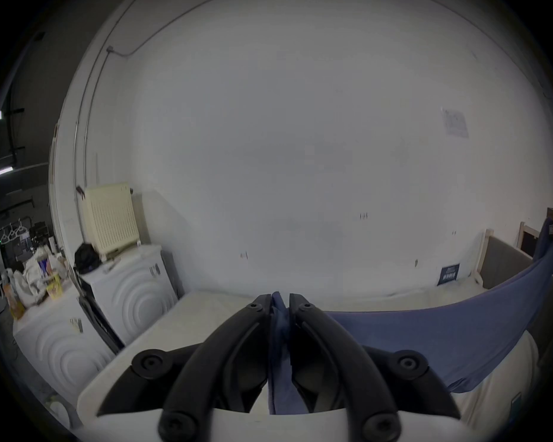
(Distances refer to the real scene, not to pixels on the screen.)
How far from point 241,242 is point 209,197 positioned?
32.2 cm

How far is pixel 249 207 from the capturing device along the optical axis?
2.889 ft

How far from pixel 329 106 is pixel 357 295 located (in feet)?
3.288

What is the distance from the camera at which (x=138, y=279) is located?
761mm

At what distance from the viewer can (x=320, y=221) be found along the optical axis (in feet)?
2.617

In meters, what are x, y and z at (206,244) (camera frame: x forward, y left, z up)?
(1.023, 0.451, -0.149)

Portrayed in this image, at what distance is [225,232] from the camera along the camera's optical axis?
958 mm

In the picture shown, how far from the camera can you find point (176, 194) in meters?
1.007

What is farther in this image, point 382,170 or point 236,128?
point 236,128

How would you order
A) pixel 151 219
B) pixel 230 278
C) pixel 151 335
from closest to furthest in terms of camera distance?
1. pixel 151 335
2. pixel 230 278
3. pixel 151 219

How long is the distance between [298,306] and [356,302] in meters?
0.888

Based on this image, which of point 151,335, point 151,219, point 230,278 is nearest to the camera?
point 151,335

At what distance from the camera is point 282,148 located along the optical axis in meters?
0.767

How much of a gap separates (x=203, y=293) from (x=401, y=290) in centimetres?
122.4

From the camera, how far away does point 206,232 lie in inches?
39.43

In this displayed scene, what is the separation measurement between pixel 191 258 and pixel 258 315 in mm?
1200

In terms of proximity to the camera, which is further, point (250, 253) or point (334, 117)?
point (250, 253)

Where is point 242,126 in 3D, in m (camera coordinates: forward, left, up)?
(0.788, 0.176, 0.495)

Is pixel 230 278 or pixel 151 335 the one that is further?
pixel 230 278

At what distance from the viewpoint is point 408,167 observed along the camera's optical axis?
0.626 metres

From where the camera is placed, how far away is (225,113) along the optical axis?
0.793 m

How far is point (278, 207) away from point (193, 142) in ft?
2.195

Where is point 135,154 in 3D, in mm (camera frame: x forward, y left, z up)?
(1070, 1238, 584)
